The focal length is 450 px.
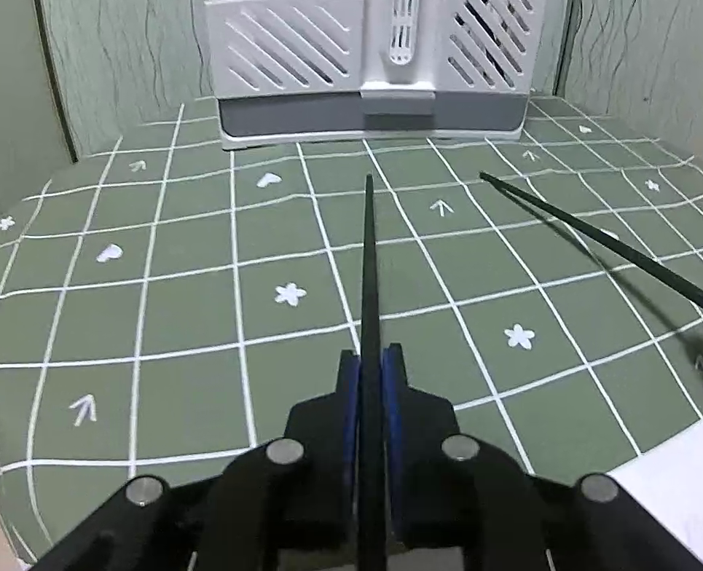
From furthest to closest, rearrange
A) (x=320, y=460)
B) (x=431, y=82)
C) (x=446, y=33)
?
(x=431, y=82) > (x=446, y=33) > (x=320, y=460)

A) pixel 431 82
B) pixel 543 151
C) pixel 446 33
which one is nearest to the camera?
pixel 446 33

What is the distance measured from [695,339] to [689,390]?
0.121 feet

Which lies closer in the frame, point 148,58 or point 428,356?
point 428,356

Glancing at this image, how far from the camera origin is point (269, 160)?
0.30 meters

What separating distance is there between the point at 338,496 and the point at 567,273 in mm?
193

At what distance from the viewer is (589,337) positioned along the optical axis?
0.19 m

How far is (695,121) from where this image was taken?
607 mm

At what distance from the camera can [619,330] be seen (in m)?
0.19

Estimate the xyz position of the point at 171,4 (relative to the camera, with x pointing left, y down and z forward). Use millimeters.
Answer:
(287, -432, 560)

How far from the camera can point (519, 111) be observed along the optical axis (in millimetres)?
315

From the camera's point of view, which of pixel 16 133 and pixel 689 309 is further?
pixel 16 133

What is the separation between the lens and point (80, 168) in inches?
11.38

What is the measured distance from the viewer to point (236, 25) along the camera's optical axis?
0.25 meters

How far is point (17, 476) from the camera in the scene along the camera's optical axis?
135mm

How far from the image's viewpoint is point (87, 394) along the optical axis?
16.4 centimetres

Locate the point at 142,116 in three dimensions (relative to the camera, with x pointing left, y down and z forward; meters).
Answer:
(0.378, -0.297, 0.700)

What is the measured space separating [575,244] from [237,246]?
0.629 ft

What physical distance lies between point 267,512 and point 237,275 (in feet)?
0.53

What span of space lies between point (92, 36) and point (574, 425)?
2.744 feet

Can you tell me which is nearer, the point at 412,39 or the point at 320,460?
the point at 320,460

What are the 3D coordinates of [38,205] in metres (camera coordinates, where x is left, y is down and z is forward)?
(0.221, -0.053, 0.256)

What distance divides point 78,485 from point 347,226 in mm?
185
